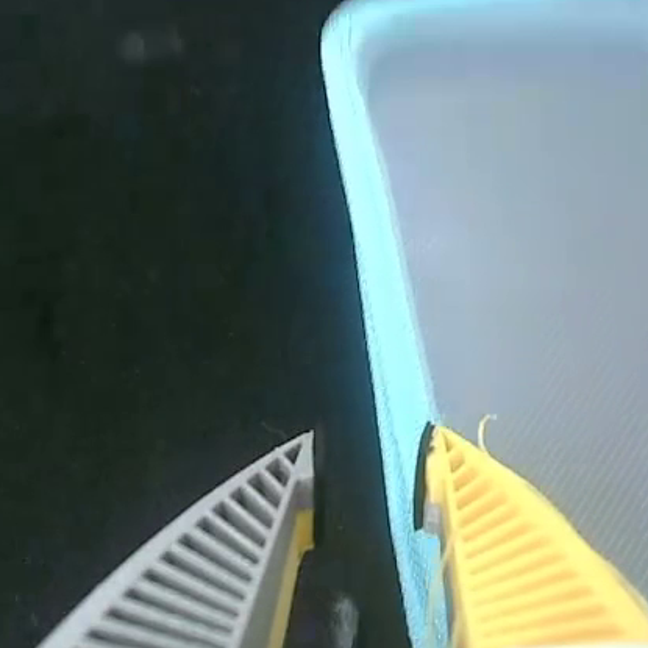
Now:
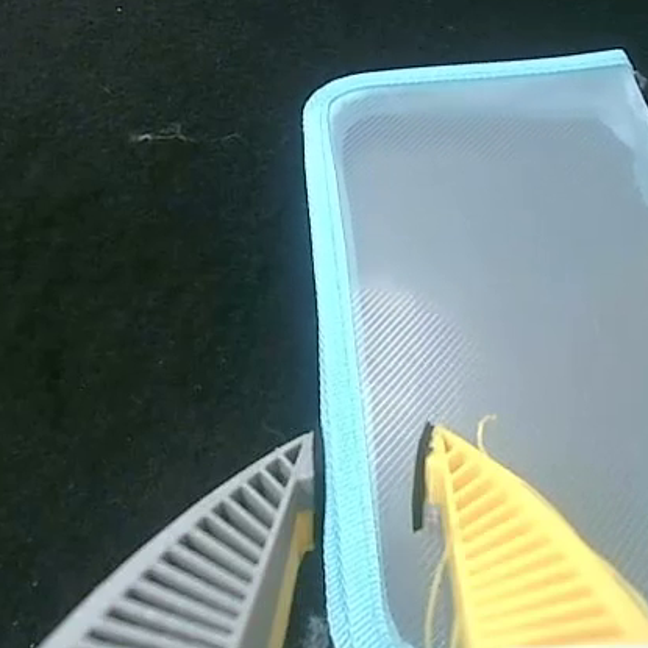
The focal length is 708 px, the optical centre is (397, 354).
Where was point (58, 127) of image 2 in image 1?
[43, 40]
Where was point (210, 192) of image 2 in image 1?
[215, 124]
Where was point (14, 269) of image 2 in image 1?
[1, 214]
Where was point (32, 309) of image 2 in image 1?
[22, 262]
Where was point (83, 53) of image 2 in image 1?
out of view
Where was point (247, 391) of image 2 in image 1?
[258, 362]
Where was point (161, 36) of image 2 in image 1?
out of view
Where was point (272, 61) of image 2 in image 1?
out of view
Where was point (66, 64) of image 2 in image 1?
out of view
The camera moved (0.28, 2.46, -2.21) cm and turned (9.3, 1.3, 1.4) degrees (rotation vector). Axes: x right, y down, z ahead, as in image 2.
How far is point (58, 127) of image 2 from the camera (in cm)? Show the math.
Same point in image 1: (43, 40)
Lens distortion: small
Corrected for the turn = (43, 40) rotated by (-9.3, -1.3, -1.4) degrees = (37, 175)
Disparity in y = 175 - 127 = 48 px
Pixels from centre = 175 - 354 = -179 px
Depth = (focal length × move down - pixels from centre × move ahead) / disparity = (708 × 2.46 - (-179) × (-2.21)) / 48 = (1741.68 - 395.59) / 48 = 1346.09 / 48 = 28.0 cm
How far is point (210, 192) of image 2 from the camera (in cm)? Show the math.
Same point in image 1: (215, 124)
Lens distortion: small
Corrected for the turn = (215, 124) rotated by (-9.3, -1.3, -1.4) degrees = (201, 249)
Disparity in y = 249 - 192 = 57 px
Pixels from centre = 249 - 354 = -105 px
Depth = (focal length × move down - pixels from centre × move ahead) / disparity = (708 × 2.46 - (-105) × (-2.21)) / 57 = (1741.68 - 232.05) / 57 = 1509.63 / 57 = 26.5 cm
